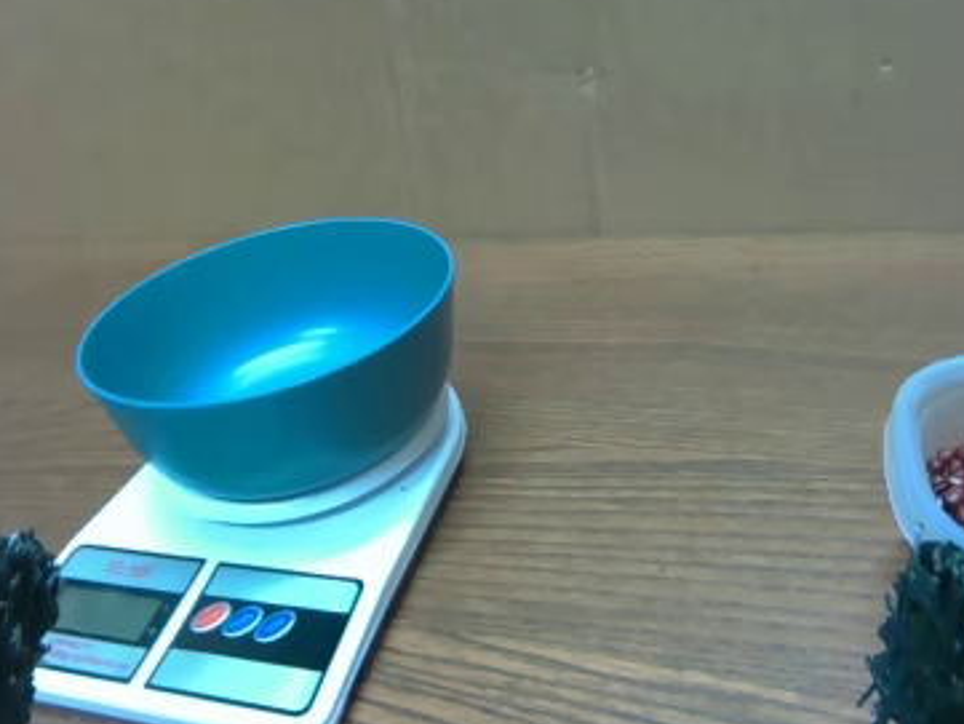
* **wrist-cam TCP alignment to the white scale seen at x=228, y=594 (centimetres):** 10 left, 19 down
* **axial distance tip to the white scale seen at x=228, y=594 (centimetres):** 18
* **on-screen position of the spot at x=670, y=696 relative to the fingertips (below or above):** below
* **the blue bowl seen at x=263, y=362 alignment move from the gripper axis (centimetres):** 12 left, 16 down
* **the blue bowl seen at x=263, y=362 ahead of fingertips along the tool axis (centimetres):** 32
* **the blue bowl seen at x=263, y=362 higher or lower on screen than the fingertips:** higher
